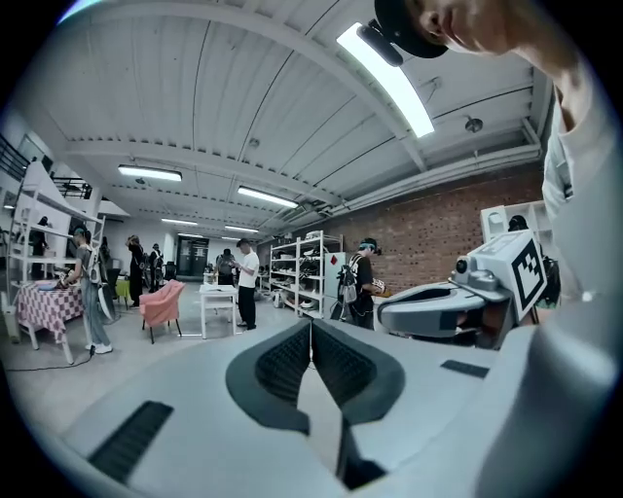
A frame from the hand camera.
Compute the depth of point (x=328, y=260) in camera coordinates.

It's about 286.4 cm away.

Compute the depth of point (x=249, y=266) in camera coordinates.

It's about 240.2 cm away.

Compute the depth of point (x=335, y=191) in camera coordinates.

It's about 309.1 cm away.

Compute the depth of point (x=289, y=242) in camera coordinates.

It's about 463.4 cm away.

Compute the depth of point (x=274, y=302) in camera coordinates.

It's about 418.1 cm away.

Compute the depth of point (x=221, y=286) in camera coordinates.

It's about 251.0 cm away.

